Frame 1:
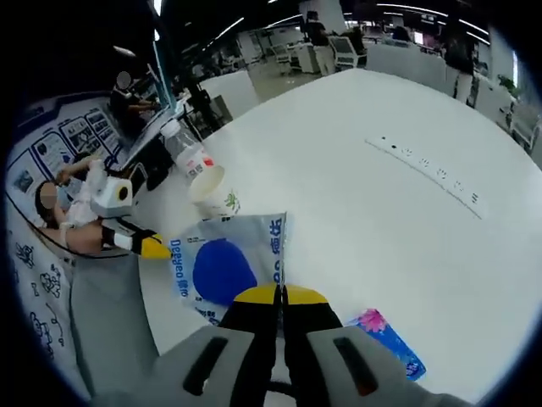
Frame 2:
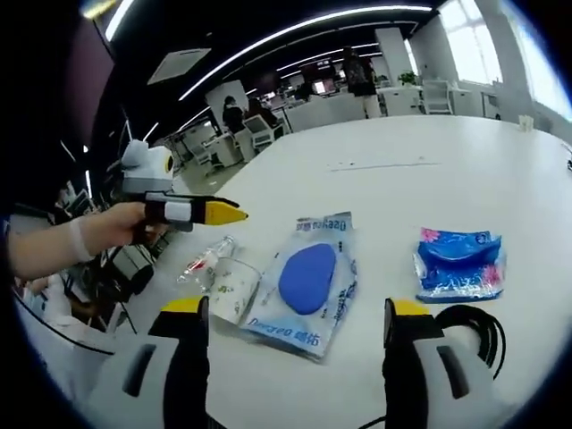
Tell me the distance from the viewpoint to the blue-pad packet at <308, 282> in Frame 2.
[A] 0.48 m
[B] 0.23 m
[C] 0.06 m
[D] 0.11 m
B

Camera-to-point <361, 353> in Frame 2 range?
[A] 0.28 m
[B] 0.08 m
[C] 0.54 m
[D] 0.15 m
D

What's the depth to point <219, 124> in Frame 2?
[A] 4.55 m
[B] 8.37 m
A

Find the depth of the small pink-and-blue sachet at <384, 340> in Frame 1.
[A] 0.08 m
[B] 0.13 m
B

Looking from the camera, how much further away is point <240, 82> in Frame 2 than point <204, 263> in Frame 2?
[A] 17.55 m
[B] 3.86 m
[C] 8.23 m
B

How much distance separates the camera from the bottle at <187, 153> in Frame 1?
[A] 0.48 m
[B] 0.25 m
B

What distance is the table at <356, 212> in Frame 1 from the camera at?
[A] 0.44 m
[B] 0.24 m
B

